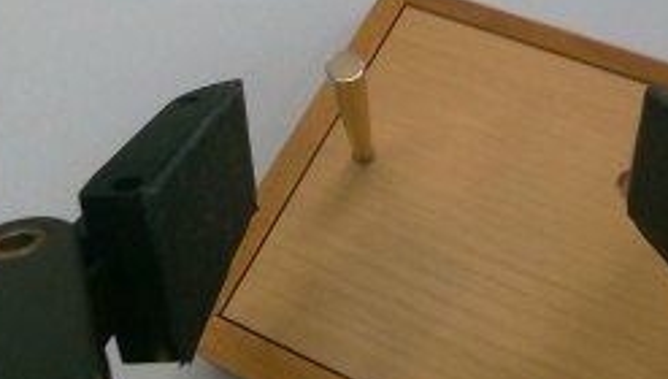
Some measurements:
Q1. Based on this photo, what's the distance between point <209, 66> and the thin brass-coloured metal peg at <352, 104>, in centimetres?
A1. 8.3

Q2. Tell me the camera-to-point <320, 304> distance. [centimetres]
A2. 13.7

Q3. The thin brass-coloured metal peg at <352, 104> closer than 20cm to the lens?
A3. yes

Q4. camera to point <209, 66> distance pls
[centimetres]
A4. 19.8

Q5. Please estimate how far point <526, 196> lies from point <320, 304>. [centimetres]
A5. 5.7

